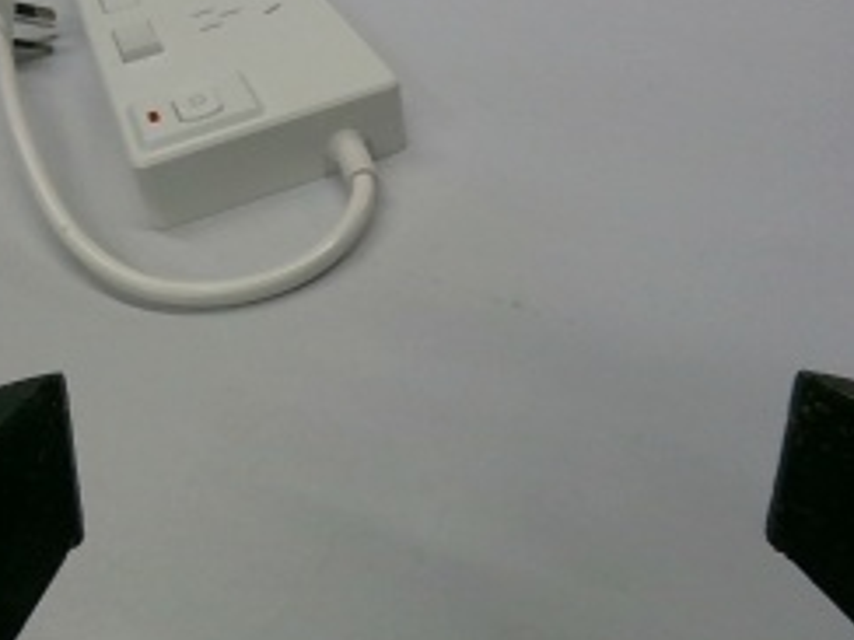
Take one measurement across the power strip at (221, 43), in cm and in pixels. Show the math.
Real span ≈ 8.1 cm
Edges: (107, 82), (329, 8)
Span in pixels = sqrt((329 - 107)^2 + (82 - 8)^2) = 234 px
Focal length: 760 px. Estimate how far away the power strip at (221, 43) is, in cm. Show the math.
Depth = focal length * real span / span in pixels = 760 * 8.1 / 234 = 26.3 cm
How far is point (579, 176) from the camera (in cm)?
23.1
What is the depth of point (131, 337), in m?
0.209
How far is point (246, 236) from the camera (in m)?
0.231
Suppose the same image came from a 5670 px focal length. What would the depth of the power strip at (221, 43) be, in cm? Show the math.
Depth = focal length * real span / span in pixels = 5670 * 8.1 / 234 = 196.3 cm
